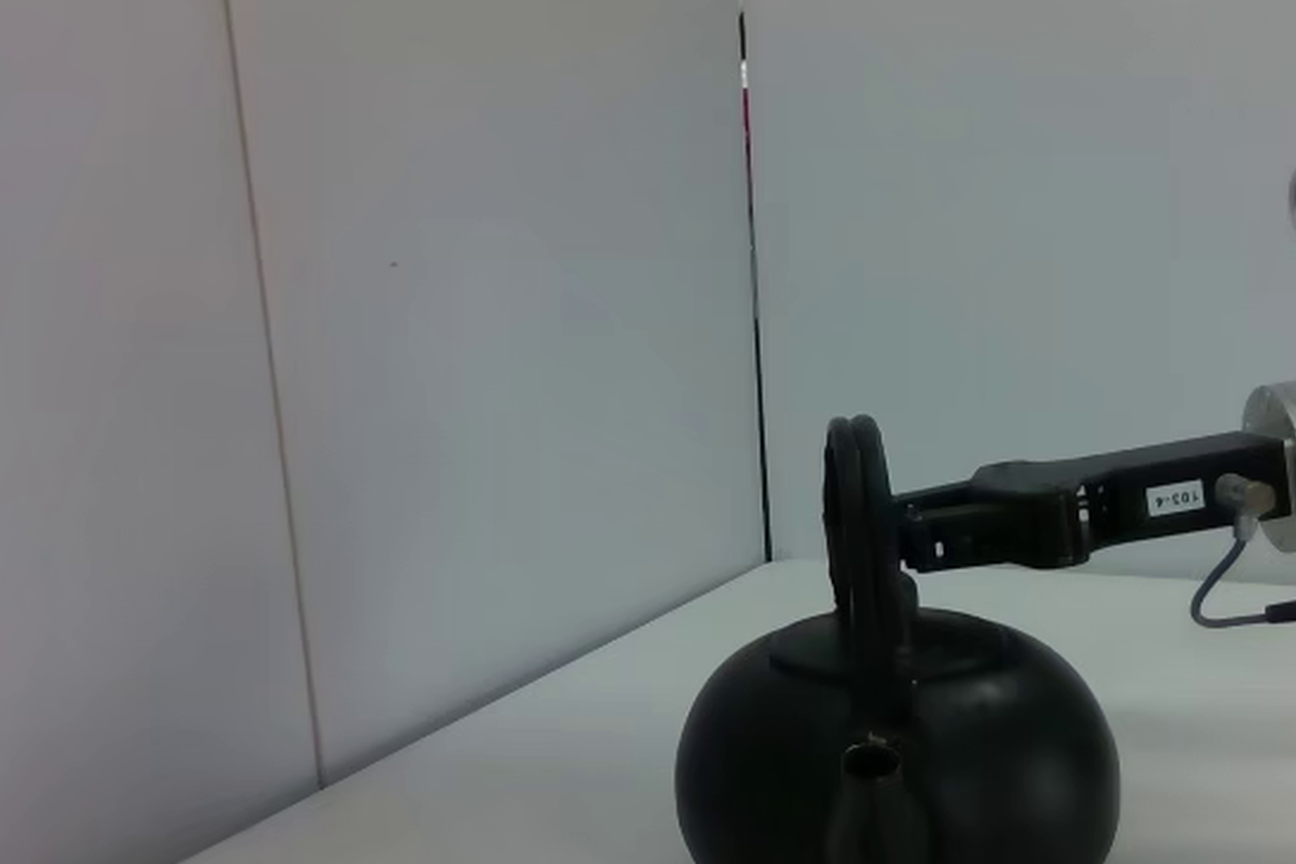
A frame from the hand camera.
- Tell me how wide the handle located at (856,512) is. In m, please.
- Something like 0.019 m.
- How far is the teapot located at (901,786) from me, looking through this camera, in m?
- 0.398 m from the camera.
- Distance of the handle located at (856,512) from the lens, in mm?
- Roughly 410 mm from the viewpoint.
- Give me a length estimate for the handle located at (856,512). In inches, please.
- It's about 2.9 in long.
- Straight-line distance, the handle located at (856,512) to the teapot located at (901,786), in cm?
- It comes to 7.7 cm.
